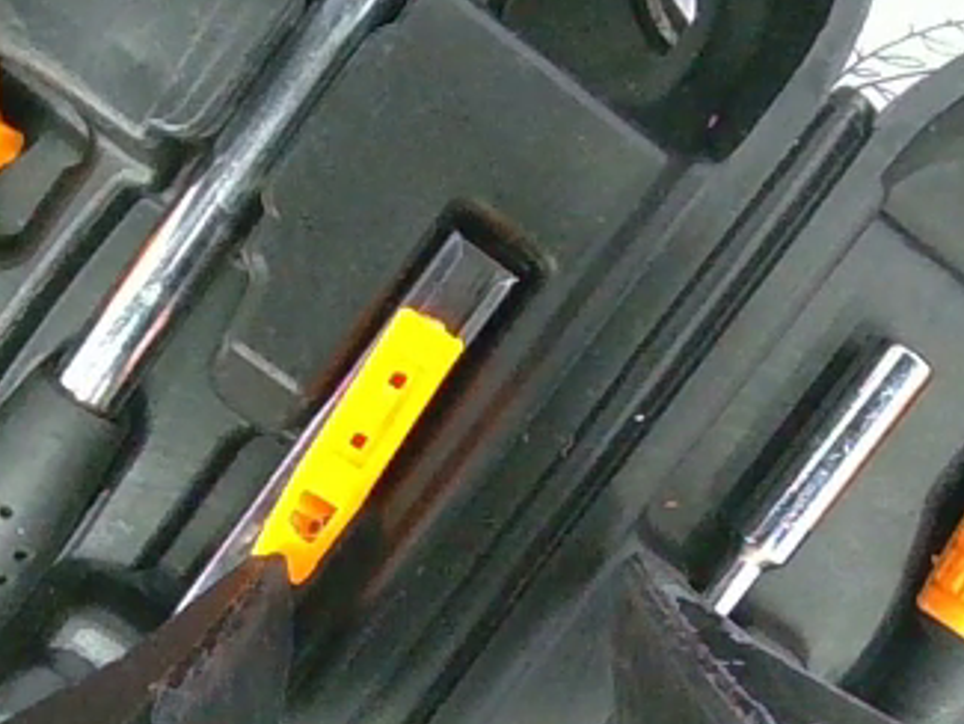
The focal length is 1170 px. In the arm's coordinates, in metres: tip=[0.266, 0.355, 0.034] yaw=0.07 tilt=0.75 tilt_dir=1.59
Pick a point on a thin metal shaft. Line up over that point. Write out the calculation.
Thin metal shaft: at (209, 215)
Where the gripper would land: (447, 582)
Error right in the picture: about -0.030 m
Error up in the picture: about 0.047 m
Picture right, in the arm's axes = (cos(yaw), sin(yaw)) = (cos(0.07), sin(0.07)) = (0.998, 0.070)
Picture up, in the arm's axes = (-sin(yaw), cos(yaw)) = (-0.070, 0.998)
Move = error right * picture right + error up * picture up = -0.030 * (0.998, 0.070) + 0.047 * (-0.070, 0.998) = (-0.033, 0.045) m
Target = tip + move = (0.266, 0.355) + (-0.033, 0.045) = (0.233, 0.400) m
Distance to move = sqrt((-0.033)^2 + 0.045^2) = 0.056 m
Lined up before moving (within 0.02 m)? 0.056 >= 0.02, so no
